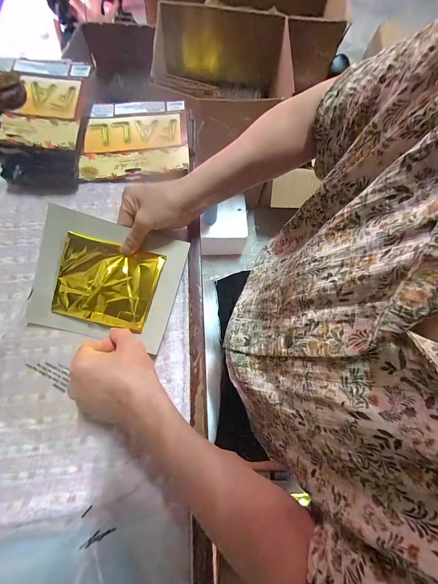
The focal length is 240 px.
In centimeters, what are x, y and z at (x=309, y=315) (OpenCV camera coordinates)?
(9.0, 2.3, 24.2)

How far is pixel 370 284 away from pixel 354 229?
0.205 feet

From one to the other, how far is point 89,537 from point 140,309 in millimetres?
262

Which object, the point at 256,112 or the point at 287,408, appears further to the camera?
the point at 256,112

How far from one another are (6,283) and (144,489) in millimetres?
348

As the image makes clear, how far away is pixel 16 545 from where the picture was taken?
27.2cm

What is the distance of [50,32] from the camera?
1.610m

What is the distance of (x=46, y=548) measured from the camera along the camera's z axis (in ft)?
0.890

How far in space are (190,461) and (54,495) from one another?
0.198 m

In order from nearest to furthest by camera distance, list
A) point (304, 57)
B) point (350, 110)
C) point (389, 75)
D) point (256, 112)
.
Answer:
point (389, 75) < point (350, 110) < point (256, 112) < point (304, 57)

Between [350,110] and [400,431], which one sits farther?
[350,110]

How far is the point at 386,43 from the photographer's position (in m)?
1.295

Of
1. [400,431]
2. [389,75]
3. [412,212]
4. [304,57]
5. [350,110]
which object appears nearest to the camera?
[400,431]

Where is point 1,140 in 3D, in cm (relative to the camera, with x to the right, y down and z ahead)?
(-35.1, -24.4, 39.2)

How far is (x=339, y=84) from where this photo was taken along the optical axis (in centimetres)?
27.6

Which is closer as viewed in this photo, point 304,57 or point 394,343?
point 394,343

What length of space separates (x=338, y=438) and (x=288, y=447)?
85mm

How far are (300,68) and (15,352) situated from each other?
1.540 meters

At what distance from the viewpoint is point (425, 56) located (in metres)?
0.194

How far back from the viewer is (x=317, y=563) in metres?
0.202

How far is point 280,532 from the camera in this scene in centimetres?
21.4

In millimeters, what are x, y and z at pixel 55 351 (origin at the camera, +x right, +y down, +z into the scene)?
(-231, 83, 343)

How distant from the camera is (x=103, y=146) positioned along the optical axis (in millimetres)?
429
